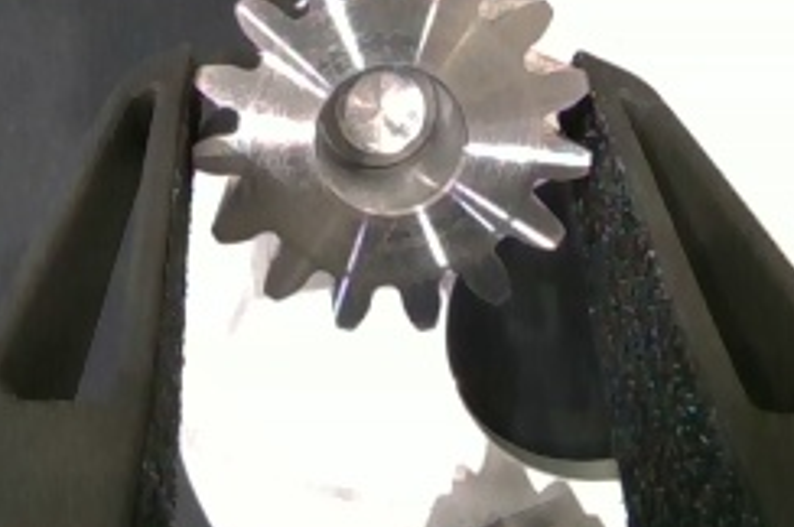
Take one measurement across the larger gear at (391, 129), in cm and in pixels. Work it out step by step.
Actual span ≈ 3.4 cm
Edge pixels: (236, 123), (558, 136)
Span in pixels = sqrt((558 - 236)^2 + (136 - 123)^2) = 322 px
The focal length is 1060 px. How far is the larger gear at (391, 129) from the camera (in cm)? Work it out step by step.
Depth = focal length * actual span / span in pixels = 1060 * 3.4 / 322 = 11.2 cm
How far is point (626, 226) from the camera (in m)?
0.100
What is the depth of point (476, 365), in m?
0.170
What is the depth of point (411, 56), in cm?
11.2
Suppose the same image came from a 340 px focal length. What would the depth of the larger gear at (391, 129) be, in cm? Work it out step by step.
Depth = focal length * actual span / span in pixels = 340 * 3.4 / 322 = 3.6 cm
